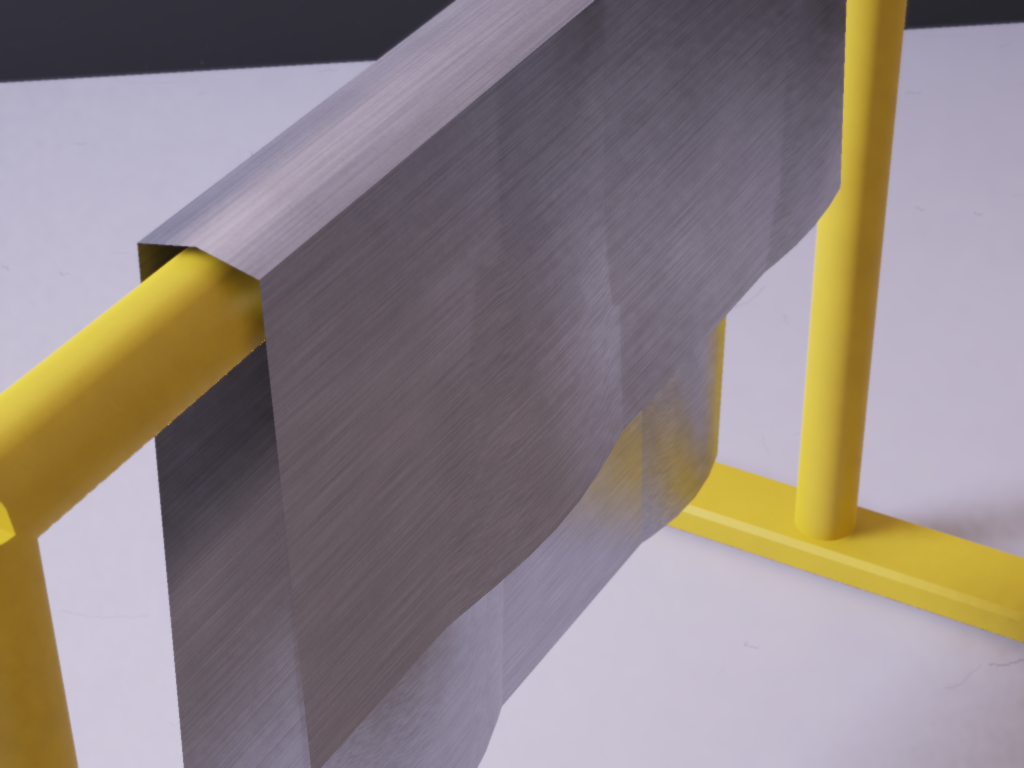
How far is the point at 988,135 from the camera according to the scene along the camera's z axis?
3.179 feet

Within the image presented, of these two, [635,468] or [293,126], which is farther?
[635,468]

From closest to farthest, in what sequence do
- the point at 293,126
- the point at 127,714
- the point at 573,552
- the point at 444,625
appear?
the point at 293,126 < the point at 444,625 < the point at 573,552 < the point at 127,714

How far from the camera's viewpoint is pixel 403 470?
409mm

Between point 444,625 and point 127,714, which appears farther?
point 127,714

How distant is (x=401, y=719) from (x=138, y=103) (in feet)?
1.836

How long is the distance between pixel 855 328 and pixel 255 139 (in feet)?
1.260

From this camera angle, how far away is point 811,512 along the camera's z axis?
0.718 metres

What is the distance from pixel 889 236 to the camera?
0.901 m

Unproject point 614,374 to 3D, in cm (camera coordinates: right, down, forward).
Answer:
(2.3, -0.2, 48.4)

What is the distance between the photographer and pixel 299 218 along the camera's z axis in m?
0.362

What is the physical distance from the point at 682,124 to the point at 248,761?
166mm

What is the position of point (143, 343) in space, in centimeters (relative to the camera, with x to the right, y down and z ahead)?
(-5.7, -0.6, 33.7)

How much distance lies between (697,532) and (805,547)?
39mm

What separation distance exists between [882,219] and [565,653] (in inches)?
6.66

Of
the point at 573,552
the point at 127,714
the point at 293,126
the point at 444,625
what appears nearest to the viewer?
the point at 293,126

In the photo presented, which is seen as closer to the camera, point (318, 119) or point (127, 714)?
point (318, 119)

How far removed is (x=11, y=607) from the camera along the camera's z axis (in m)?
0.317

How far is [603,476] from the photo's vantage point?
0.584 meters

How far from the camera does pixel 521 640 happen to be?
22.38 inches

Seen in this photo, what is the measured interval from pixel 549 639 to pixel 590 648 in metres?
0.115

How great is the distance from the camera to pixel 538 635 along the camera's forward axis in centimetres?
57.8

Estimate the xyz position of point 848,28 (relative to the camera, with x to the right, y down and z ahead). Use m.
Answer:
(0.095, -0.100, 0.618)
